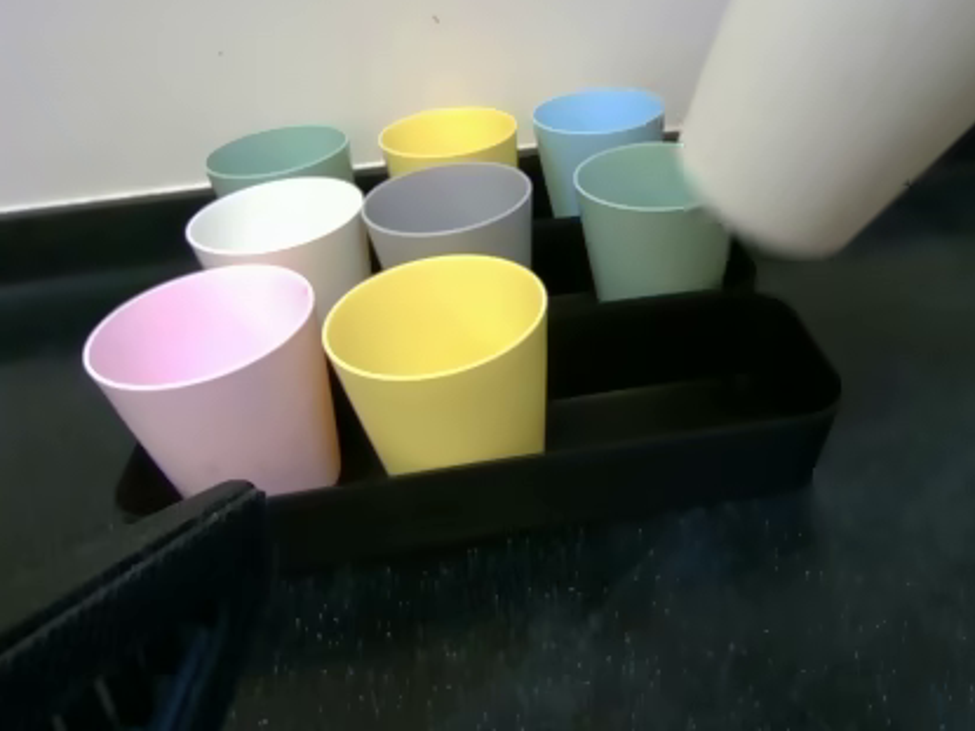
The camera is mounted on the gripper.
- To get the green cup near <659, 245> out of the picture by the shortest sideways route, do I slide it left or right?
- right
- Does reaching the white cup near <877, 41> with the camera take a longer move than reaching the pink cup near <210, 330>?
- no
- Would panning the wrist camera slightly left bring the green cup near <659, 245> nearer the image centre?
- no
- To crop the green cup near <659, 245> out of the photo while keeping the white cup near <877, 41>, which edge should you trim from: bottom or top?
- bottom
